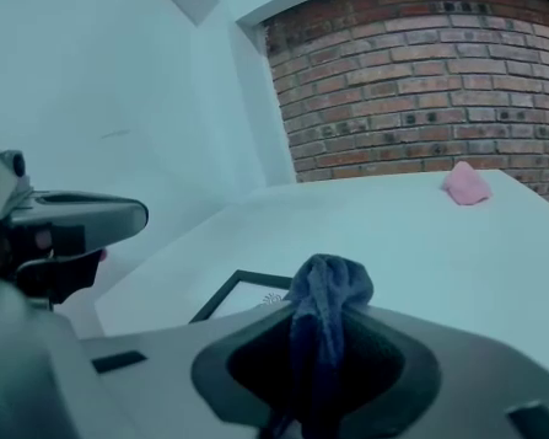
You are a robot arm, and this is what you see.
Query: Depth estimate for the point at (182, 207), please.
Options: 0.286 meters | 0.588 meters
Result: 0.588 meters
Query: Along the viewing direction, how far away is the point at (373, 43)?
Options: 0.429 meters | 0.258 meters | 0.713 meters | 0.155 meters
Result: 0.429 meters
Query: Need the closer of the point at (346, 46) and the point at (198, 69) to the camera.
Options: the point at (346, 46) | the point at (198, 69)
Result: the point at (346, 46)
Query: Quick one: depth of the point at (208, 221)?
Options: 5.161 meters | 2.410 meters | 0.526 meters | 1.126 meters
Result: 0.526 meters
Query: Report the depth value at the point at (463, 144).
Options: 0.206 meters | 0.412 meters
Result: 0.412 meters
